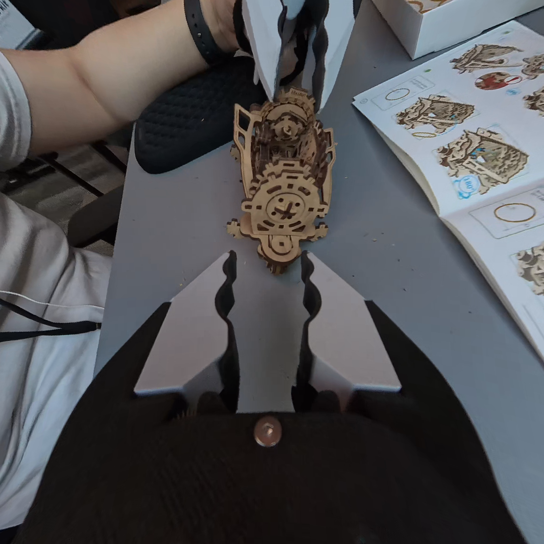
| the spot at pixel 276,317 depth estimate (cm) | 17.2 |
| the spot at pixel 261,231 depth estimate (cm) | 15.9 |
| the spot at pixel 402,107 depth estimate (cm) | 19.5 |
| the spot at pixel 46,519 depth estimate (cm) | 4.2 |
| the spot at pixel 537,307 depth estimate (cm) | 12.4 |
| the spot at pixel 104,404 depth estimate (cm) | 5.9 |
